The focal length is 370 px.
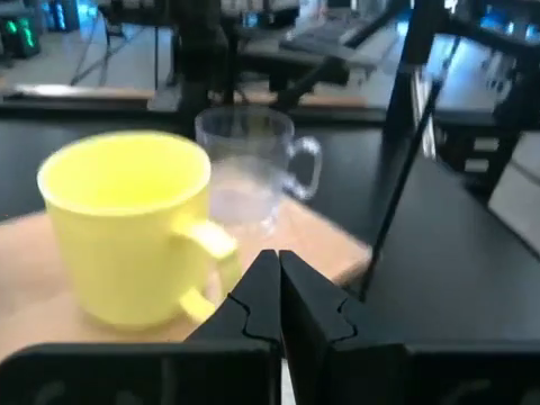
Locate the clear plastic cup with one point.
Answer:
(248,163)

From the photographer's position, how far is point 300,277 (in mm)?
86

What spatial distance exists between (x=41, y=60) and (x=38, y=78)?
79.8cm

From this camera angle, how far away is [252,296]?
0.245 ft

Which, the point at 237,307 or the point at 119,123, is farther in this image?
the point at 119,123

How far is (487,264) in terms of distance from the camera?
36.0cm

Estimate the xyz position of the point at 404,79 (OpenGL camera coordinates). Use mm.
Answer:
(230, 212, -643)

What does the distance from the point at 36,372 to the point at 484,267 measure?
1.297ft

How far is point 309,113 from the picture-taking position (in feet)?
2.203

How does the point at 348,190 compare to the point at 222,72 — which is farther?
the point at 222,72

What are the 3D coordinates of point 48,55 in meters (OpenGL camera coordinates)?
(-2.564, 1.704, -4.037)

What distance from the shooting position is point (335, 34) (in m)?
0.939

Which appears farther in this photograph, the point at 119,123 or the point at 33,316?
the point at 119,123

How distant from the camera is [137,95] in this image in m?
0.686

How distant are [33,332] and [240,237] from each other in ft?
0.505

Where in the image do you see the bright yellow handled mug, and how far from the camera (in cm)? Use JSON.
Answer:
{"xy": [132, 235], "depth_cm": 17.4}

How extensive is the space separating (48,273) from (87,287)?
72 millimetres

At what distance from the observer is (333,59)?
2.044 ft

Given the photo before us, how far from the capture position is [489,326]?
29.4 cm
